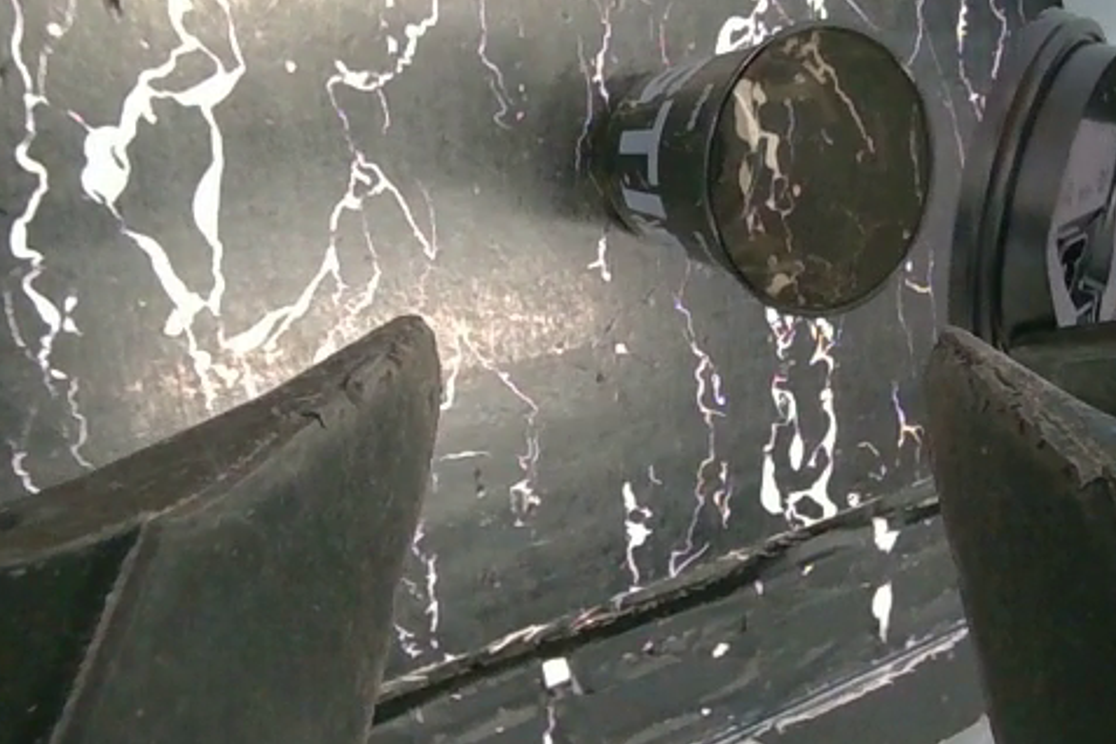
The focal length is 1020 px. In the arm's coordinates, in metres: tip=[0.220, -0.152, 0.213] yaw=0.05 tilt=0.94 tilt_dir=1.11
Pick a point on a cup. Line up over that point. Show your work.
Cup: at (763, 150)
Spot straight below the gripper: (330, 228)
Error right in the picture ≈ 0.092 m
Error up in the picture ≈ 0.025 m
Picture right, in the arm's axes = (cos(yaw), sin(yaw)) = (cos(0.05), sin(0.05)) = (0.999, 0.050)
Picture up, in the arm's axes = (-sin(yaw), cos(yaw)) = (-0.050, 0.999)
Move = error right × picture right + error up × picture up = 0.092 × (0.999, 0.050) + 0.025 × (-0.050, 0.999) = (0.091, 0.030) m
Target = tip + move = (0.220, -0.152) + (0.091, 0.030) = (0.311, -0.122) m
Length of the move = √(0.091² + 0.030²) = 0.096 m
Lined up before the move (within 0.02 m)? 0.096 ≥ 0.02, so no
